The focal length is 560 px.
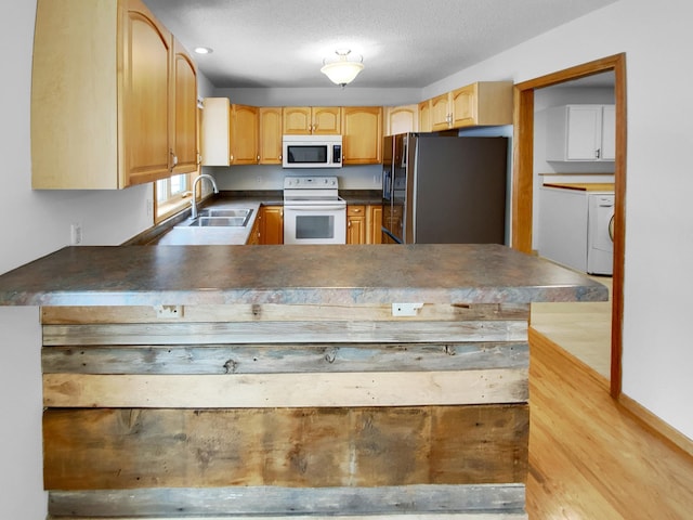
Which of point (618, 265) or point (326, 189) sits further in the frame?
point (326, 189)

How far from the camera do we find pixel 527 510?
2123 millimetres

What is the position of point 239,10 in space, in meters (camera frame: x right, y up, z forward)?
(-0.64, 1.50, 3.36)

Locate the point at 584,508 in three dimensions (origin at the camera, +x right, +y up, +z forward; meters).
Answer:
(0.91, -0.95, 2.14)

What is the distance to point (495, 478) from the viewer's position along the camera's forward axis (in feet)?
5.77

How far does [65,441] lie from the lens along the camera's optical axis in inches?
65.5

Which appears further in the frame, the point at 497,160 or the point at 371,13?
the point at 497,160

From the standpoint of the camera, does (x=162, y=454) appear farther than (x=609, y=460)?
No

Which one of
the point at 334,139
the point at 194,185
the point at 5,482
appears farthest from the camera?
the point at 334,139

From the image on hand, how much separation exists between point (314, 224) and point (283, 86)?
169 centimetres

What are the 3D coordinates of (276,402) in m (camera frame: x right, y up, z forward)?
(-0.21, -0.43, 1.67)

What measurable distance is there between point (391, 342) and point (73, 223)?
3.95 ft

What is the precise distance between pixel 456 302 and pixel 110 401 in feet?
3.47

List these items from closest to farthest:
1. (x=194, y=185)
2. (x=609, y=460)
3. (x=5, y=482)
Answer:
1. (x=5, y=482)
2. (x=609, y=460)
3. (x=194, y=185)

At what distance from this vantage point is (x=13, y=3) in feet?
4.95

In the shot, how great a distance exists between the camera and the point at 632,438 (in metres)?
2.70

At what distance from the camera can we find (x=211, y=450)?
1.68 meters

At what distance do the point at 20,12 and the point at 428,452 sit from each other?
5.68ft

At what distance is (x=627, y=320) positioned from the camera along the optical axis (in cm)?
297

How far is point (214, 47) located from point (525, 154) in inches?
100

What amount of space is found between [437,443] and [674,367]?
1.57 m

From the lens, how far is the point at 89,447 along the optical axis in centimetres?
167

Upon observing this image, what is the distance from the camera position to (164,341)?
5.37ft
